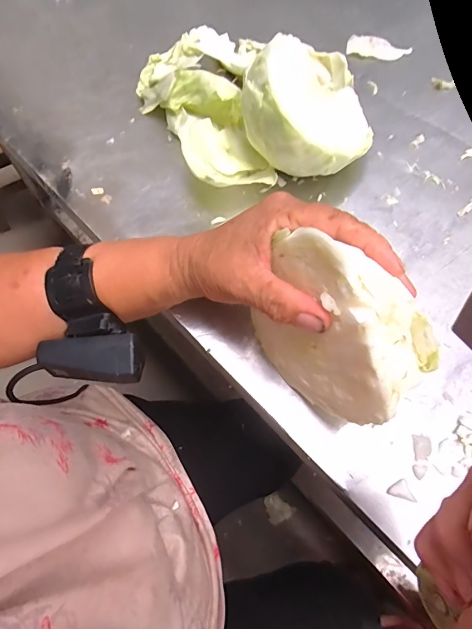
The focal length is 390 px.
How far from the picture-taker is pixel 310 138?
0.31 meters

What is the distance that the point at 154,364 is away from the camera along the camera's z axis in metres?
1.01

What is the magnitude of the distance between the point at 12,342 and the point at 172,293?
120 mm

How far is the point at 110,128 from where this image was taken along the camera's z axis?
0.40 metres

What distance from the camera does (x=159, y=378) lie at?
1.01m

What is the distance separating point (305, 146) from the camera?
31.7 centimetres

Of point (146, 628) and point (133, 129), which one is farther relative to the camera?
point (133, 129)

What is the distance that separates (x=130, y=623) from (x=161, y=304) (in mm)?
218

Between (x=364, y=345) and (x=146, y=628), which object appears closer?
(x=364, y=345)

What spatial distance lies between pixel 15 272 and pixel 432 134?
440 mm

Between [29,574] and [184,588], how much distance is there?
18.7 centimetres

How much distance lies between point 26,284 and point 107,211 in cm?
11.6

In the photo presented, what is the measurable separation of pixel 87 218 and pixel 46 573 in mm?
272

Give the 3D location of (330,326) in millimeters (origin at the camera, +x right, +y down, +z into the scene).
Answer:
(53, 7, 217)

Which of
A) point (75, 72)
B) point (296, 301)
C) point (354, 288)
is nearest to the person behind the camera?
point (354, 288)

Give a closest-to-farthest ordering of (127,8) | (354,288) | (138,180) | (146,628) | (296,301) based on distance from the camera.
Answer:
(354,288) < (296,301) < (146,628) < (138,180) < (127,8)

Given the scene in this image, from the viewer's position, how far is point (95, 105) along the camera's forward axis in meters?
0.42

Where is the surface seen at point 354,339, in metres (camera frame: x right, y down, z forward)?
(0.062, 0.013, 0.206)

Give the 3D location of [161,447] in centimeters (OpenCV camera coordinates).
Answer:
(-8.9, 16.0, 46.9)

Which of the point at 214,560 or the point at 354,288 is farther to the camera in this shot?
the point at 214,560

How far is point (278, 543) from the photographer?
916 millimetres

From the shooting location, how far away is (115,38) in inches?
18.83

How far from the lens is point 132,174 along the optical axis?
0.38m
